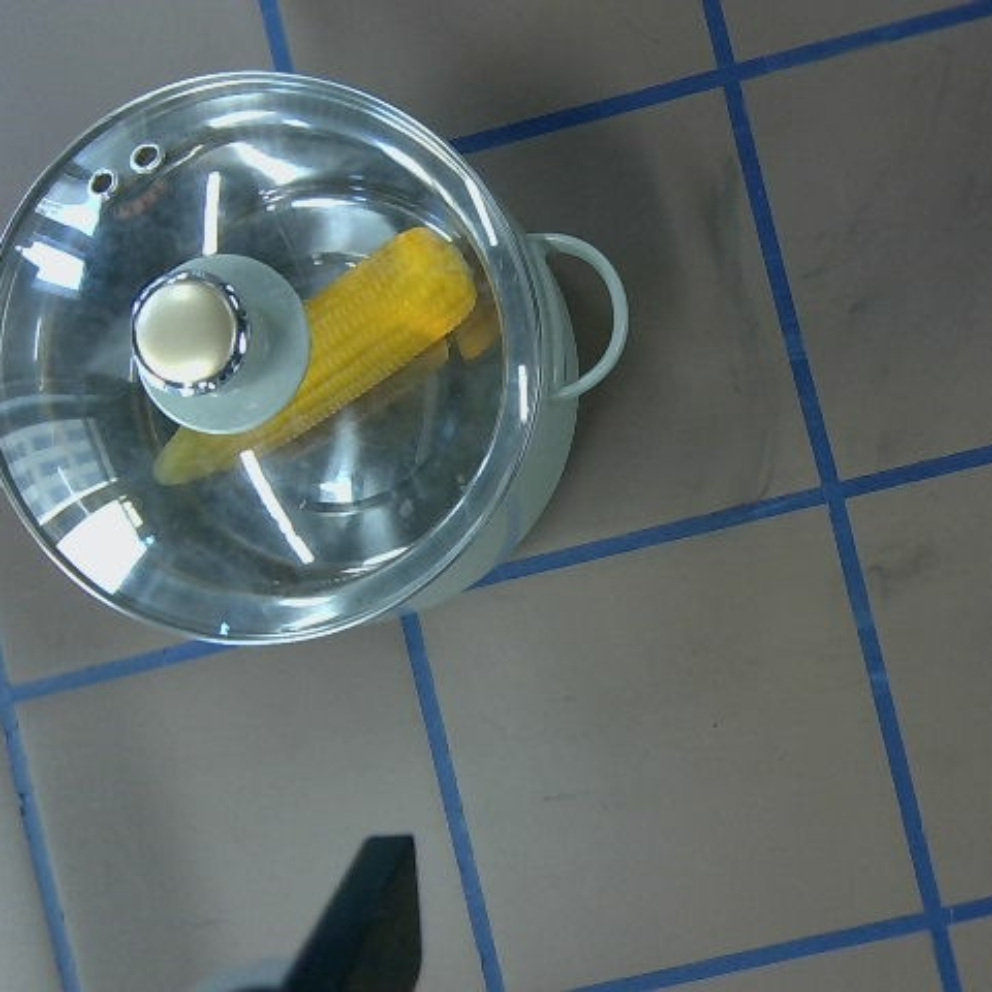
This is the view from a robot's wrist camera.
lateral offset of the corn located at <408, 294> from the gripper fingers in centimeters? Use signs: + is left.
+11.3

What move in the plane normal to the approach direction makes the tool tip face the lid located at <228, 191> head-on in centimeters? Use signs: + is left and down.
[+19.6, -17.1]

Does the robot need to move its hand up or down, as its camera sees things, to point at the corn located at <408, 294>?
up

What's the remaining forward stroke to the lid located at <228, 191> in centimeters?
29.1

